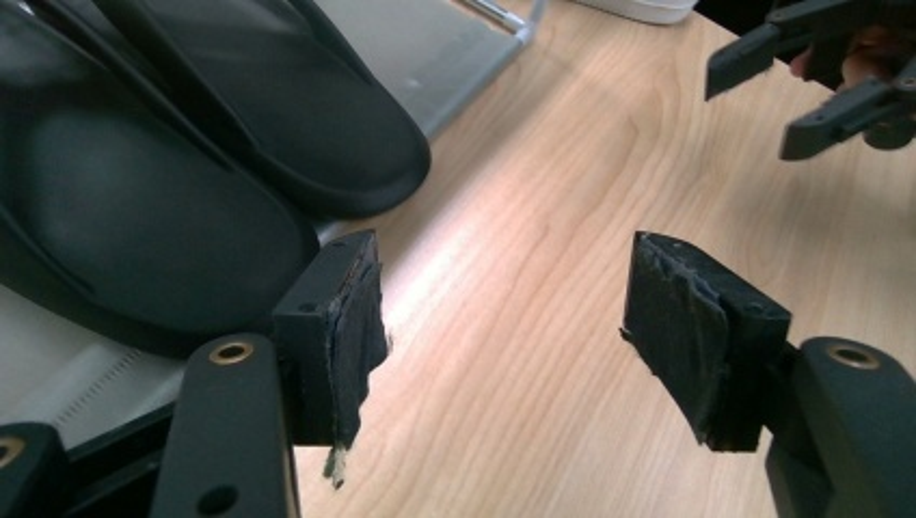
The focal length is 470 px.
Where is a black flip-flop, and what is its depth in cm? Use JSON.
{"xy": [154, 244], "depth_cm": 19.3}
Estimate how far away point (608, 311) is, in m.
0.27
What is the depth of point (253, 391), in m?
0.06
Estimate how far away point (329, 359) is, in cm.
7.4
